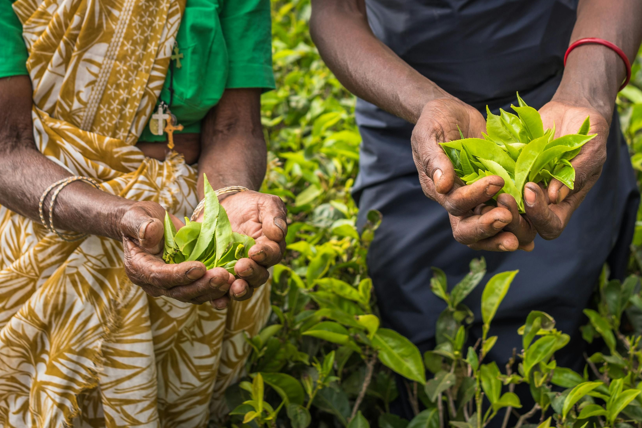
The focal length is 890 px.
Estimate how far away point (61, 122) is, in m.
1.288
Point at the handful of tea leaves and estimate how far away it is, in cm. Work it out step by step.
Position in the image: (518, 151)
Opposite edges: (447, 154), (596, 134)
Apparent size = √((596 - 447)² + (154 - 134)²) = 150 px
Physical size ≈ 18.6 cm
Depth = focal length × physical size / apparent size = 890 × 18.6 / 150 = 110.4 cm
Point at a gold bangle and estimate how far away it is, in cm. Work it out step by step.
Position in the image: (53, 200)
Opposite edges: (55, 233), (68, 177)
Apparent size = √((68 - 55)² + (233 - 177)²) = 57 px
Physical size ≈ 8.1 cm
Depth = focal length × physical size / apparent size = 890 × 8.1 / 57 = 126.5 cm
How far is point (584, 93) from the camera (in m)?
1.252
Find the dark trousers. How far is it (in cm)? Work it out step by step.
Position in the image: (535, 278)
Opposite edges: (374, 280), (630, 238)
Apparent size = √((630 - 374)² + (280 - 238)²) = 259 px
Physical size ≈ 43.7 cm
Depth = focal length × physical size / apparent size = 890 × 43.7 / 259 = 150.2 cm
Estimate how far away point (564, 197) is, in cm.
109.9
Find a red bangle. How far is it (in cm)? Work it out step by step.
Position in the image: (608, 46)
Opposite edges: (574, 41), (630, 67)
Apparent size = √((630 - 574)² + (67 - 41)²) = 62 px
Physical size ≈ 9.1 cm
Depth = focal length × physical size / apparent size = 890 × 9.1 / 62 = 130.6 cm
